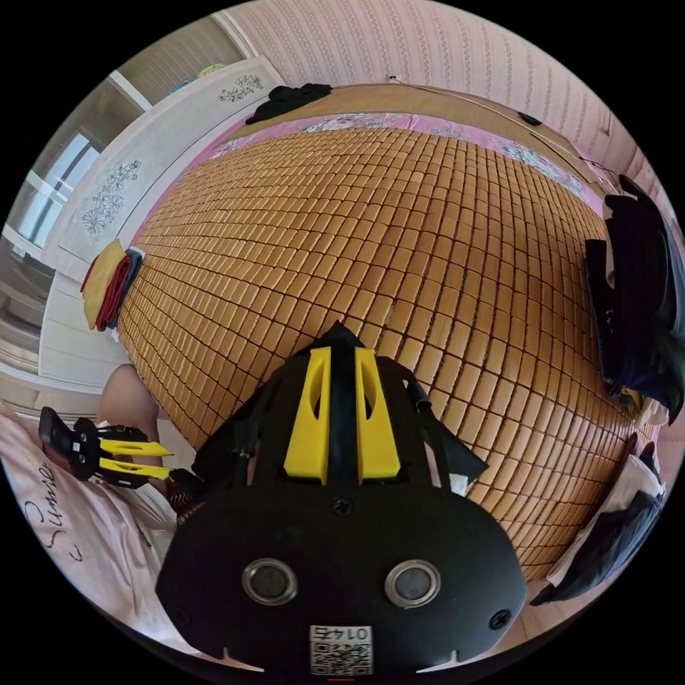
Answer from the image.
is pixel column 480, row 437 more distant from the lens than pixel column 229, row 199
no
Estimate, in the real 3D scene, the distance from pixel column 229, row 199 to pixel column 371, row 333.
around 46.5 centimeters
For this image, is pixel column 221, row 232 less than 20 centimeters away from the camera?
no
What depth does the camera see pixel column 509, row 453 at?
around 15.1 centimeters
